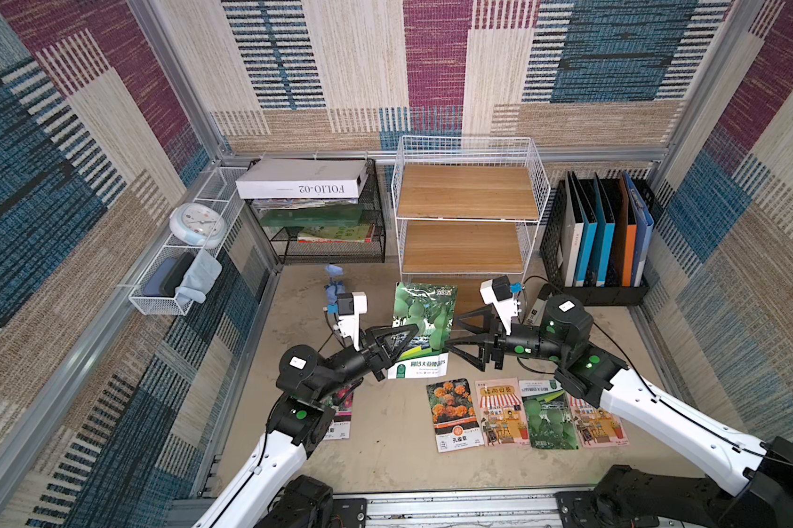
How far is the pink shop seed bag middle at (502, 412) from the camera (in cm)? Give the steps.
Endpoints: (479, 415), (524, 410)
Physical size ≈ 11.5 cm
Size in the image = √((524 - 479)² + (415 - 410)²) = 45 px
Focal length ≈ 360 px
Depth = focal length · physical size / size in the image = 360 · 11.5 / 45 = 92.0 cm
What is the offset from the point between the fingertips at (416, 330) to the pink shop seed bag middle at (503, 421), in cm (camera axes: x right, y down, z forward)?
20.3, 25.0, 24.4
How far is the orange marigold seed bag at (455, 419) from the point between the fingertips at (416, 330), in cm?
35.8
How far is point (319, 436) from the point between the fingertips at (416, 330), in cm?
22.9
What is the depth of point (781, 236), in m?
0.67
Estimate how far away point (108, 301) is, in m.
0.62
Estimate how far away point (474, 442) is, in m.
0.84
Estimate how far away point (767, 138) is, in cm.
69.7
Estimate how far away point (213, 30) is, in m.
0.74
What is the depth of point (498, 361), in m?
0.59
